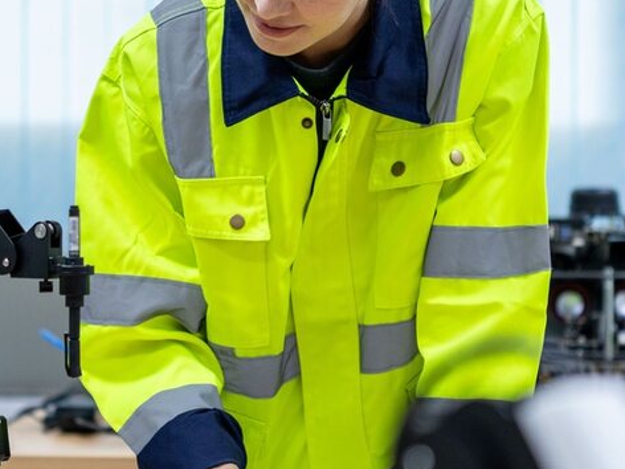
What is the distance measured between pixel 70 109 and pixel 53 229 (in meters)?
1.68

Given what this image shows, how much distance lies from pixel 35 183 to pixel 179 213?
4.90 feet

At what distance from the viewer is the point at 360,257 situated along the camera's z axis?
168cm

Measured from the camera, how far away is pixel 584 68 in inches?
123

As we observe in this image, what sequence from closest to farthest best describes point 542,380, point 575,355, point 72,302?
point 72,302, point 542,380, point 575,355

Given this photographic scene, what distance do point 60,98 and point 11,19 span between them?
207mm

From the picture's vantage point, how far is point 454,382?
3.67 ft

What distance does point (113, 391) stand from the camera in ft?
5.22

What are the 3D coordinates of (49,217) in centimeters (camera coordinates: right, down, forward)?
(-56, -4, 309)

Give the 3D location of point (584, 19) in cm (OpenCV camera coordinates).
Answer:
(57, -45, 312)

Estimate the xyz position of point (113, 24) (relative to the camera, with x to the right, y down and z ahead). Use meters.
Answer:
(-0.43, -0.45, 3.11)

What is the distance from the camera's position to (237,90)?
1.63 metres

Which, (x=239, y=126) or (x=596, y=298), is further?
(x=596, y=298)

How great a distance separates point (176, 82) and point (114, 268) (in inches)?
8.8

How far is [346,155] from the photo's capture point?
1643 millimetres

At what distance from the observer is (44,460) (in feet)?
8.05

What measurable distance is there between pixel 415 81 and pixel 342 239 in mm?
196

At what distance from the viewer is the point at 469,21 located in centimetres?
167

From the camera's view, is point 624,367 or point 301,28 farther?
point 624,367

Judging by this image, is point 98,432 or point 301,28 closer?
point 301,28

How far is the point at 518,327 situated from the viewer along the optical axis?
1614 mm

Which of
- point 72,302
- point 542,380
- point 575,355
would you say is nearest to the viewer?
point 72,302

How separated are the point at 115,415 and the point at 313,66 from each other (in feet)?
1.54
